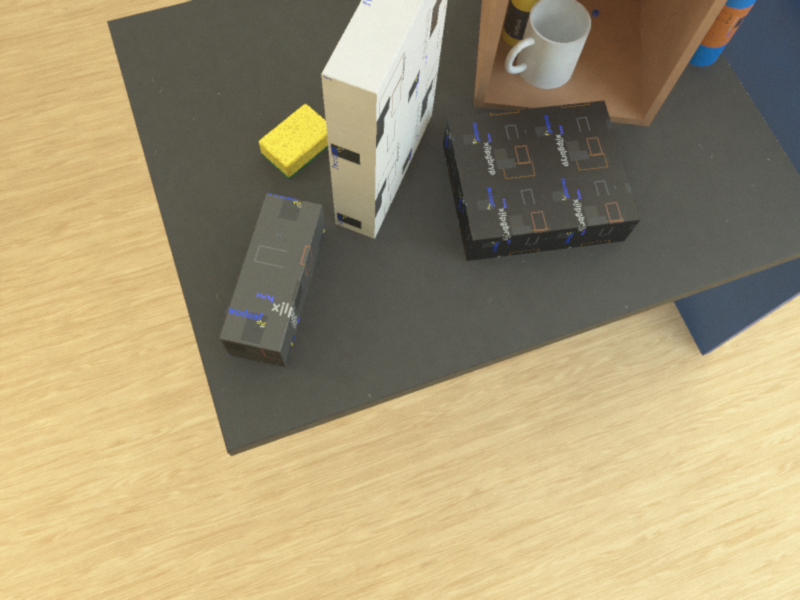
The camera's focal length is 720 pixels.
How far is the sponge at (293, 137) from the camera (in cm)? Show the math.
Real size ≈ 6.3 cm
Endpoints: (281, 123), (312, 160)
Size in pixels = √((312 − 281)² + (160 − 123)²) = 48 px
Distance from the camera = focal length × real size / size in pixels = 720 × 6.3 / 48 = 94.5 cm
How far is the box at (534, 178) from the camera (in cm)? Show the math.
Real size ≈ 22.0 cm
Endpoints: (452, 189), (624, 168)
Size in pixels = √((624 − 452)² + (189 − 168)²) = 173 px
Distance from the camera = focal length × real size / size in pixels = 720 × 22.0 / 173 = 91.6 cm
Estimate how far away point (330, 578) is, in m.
1.373
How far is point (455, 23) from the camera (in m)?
1.066
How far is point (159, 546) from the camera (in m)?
1.381
